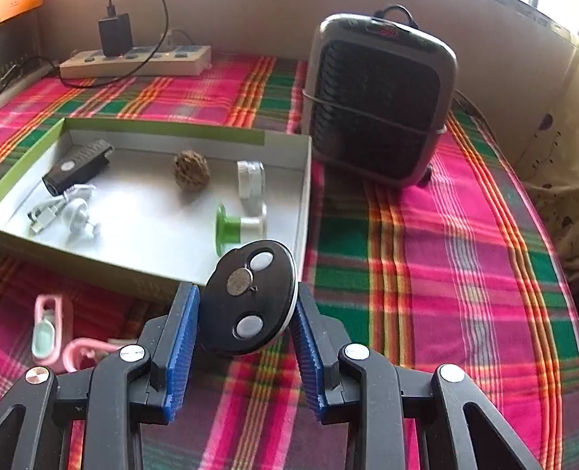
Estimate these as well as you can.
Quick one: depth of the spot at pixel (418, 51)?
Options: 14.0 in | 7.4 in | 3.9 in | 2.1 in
7.4 in
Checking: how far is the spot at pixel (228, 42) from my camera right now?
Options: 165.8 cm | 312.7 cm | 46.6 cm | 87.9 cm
46.6 cm
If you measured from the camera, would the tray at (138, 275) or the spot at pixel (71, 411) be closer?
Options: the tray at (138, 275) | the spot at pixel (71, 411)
the spot at pixel (71, 411)
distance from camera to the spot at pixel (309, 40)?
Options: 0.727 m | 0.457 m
0.457 m
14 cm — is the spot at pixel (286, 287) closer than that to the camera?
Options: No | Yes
Yes
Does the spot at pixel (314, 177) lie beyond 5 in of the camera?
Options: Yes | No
Yes
